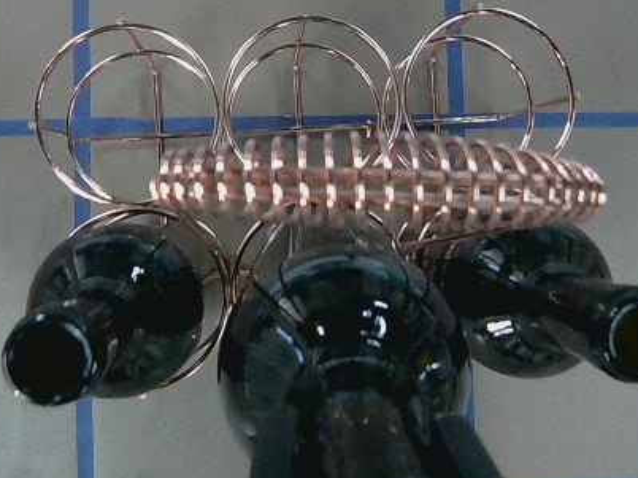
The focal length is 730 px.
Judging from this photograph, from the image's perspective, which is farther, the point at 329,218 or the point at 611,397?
the point at 611,397

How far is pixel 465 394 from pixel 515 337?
8.0 cm

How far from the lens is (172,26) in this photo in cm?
44.7

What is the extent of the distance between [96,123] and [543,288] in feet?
0.97

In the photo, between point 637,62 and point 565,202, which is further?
point 637,62

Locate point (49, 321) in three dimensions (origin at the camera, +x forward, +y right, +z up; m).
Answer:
(0.203, -0.074, -0.023)

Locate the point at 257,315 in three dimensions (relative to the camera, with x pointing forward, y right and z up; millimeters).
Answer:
(214, -18, -22)

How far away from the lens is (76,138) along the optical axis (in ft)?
1.47

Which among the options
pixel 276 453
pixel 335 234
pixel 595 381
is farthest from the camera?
pixel 595 381

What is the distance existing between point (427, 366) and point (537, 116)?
1.006 feet

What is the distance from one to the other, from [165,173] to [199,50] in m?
0.21

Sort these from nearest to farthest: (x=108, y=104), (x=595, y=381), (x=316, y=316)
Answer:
1. (x=316, y=316)
2. (x=108, y=104)
3. (x=595, y=381)

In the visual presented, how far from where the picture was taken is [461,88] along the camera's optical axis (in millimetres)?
462

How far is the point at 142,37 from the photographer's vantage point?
0.45 meters

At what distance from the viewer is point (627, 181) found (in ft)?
1.55

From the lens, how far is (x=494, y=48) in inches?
18.10

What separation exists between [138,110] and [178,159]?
17.7 cm

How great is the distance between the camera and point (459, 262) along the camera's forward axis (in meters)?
0.33

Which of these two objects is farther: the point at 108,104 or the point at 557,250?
the point at 108,104

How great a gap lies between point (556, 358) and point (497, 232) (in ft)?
0.19

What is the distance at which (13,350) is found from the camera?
20.3 centimetres

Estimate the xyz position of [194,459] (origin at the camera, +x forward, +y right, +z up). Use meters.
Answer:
(0.462, -0.077, -0.135)

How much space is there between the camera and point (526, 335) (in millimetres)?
287
